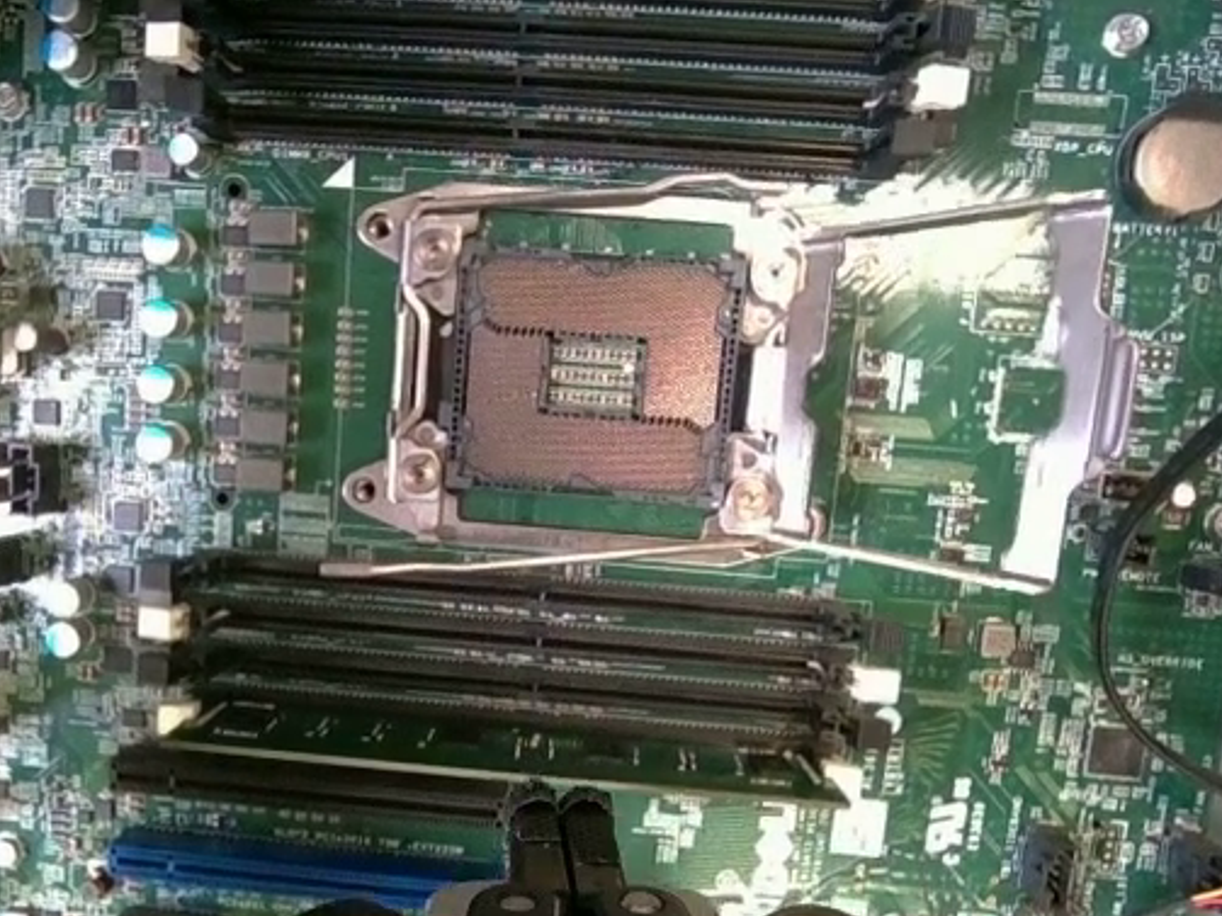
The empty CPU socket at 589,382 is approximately 5.7 centimetres in width.
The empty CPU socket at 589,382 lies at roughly 20.1 centimetres from the camera.
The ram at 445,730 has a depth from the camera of 20.4 centimetres.
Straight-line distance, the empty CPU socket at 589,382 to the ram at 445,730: 8.0 centimetres.
